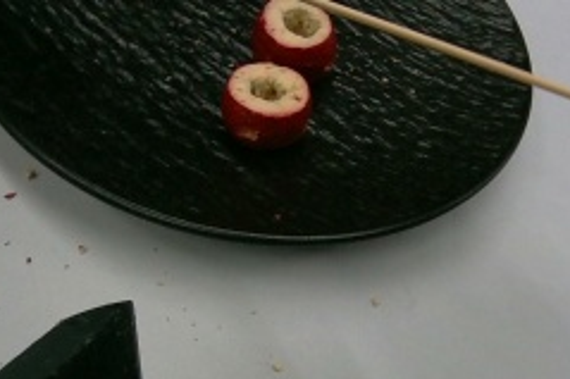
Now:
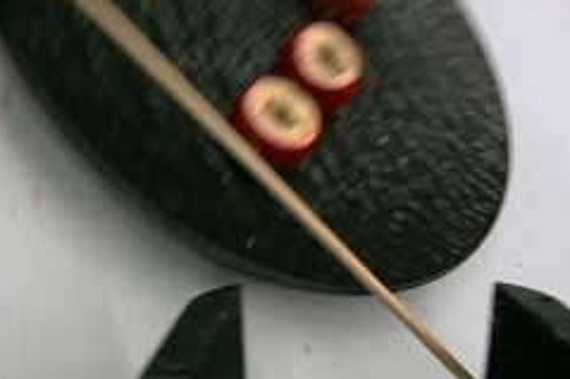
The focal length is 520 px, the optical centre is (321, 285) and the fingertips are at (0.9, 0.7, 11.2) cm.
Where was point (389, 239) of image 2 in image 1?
[421, 168]
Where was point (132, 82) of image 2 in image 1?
[129, 111]
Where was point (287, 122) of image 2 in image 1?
[276, 98]
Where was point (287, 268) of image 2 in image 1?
[320, 229]
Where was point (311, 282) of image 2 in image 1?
[349, 233]
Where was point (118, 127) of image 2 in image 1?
[128, 153]
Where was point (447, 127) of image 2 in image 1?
[448, 42]
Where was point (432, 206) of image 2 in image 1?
[456, 122]
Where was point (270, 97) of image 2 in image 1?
[252, 82]
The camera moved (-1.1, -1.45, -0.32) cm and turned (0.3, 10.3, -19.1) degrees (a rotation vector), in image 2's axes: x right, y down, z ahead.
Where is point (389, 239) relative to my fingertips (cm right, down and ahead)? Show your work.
In image 1: (421, 168)
Lens distortion: small
With the camera's turn undone = (421, 168) rotated by (-0.3, -10.3, 19.1) degrees = (359, 197)
Disparity in y = 197 - 239 = -42 px
Pixels from centre = 197 - 285 = -88 px
Depth = (focal length * move down - pixels from centre * move ahead) / disparity = (520 * (-1.45) - (-88) * (-0.32)) / (-42) = (-754 - 28.16) / (-42) = -782.16 / (-42) = 18.6 cm
Right of the camera = (x - centre x) * depth / focal length = (389 - 321) * 18.6 / 520 = 2.4 cm
Down from the camera = (y - centre y) * depth / focal length = (239 - 285) * 18.6 / 520 = -1.6 cm
Offset = (right, down, depth) - fingertips = (2.4, -1.6, 18.6) - (0.9, 0.7, 11.2) = (1.5, -2.3, 7.4) cm
Would closing now pinch that exact spot? no
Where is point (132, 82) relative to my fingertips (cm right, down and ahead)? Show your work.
In image 1: (129, 111)
Lens distortion: small
With the camera's turn undone = (129, 111) rotated by (-0.3, -10.3, 19.1) degrees = (92, 28)
Disparity in y = 28 - 82 = -54 px
Pixels from centre = 28 - 285 = -257 px
Depth = (focal length * move down - pixels from centre * move ahead) / disparity = (520 * (-1.45) - (-257) * (-0.32)) / (-54) = (-754 - 82.24) / (-54) = -836.24 / (-54) = 15.5 cm
Right of the camera = (x - centre x) * depth / focal length = (132 - 321) * 15.5 / 520 = -5.6 cm
Down from the camera = (y - centre y) * depth / focal length = (82 - 285) * 15.5 / 520 = -6.1 cm
Offset = (right, down, depth) - fingertips = (-5.6, -6.1, 15.5) - (0.9, 0.7, 11.2) = (-6.5, -6.8, 4.3) cm
Would closing now pinch that exact spot? no
